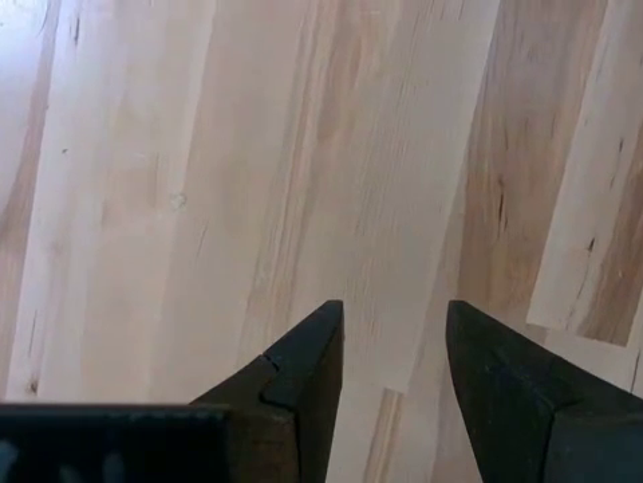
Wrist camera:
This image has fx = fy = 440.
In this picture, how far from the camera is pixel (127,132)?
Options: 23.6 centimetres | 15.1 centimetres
23.6 centimetres

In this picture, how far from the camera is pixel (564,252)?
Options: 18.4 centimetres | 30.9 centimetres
18.4 centimetres

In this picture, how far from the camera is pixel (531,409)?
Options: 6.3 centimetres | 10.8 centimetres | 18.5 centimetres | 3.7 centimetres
6.3 centimetres

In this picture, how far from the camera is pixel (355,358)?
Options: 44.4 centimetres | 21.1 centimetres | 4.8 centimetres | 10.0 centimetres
21.1 centimetres

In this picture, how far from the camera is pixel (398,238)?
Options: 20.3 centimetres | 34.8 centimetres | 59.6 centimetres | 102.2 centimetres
20.3 centimetres

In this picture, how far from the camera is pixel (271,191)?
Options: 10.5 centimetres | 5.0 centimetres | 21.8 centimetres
21.8 centimetres

